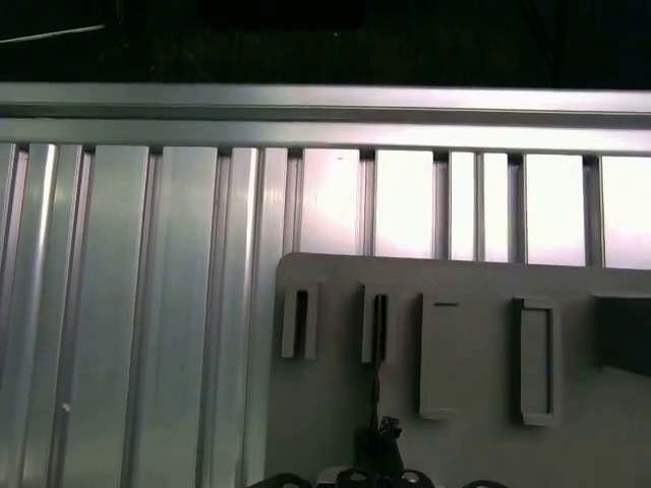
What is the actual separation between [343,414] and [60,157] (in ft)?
0.66

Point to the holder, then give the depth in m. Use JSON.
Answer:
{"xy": [468, 284], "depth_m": 0.203}

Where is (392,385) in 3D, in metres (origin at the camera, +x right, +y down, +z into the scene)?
(0.033, 0.069, 0.201)

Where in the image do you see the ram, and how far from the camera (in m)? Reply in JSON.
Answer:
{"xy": [376, 356], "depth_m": 0.187}

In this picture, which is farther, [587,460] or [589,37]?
[589,37]

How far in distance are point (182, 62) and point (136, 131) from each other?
35.72 inches

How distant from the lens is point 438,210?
0.702 ft

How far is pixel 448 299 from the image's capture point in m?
0.20

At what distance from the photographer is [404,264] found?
8.02 inches

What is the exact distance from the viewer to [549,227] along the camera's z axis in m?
0.21

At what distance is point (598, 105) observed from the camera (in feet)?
0.70

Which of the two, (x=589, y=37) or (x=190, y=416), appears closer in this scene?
(x=190, y=416)

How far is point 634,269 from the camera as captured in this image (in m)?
0.20

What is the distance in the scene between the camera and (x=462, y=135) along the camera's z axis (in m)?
0.21

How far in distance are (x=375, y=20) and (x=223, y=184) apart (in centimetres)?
95.4

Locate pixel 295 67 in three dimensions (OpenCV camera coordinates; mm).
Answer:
(-74, -444, 984)

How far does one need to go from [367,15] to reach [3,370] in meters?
1.05

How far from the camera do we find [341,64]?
3.225 feet
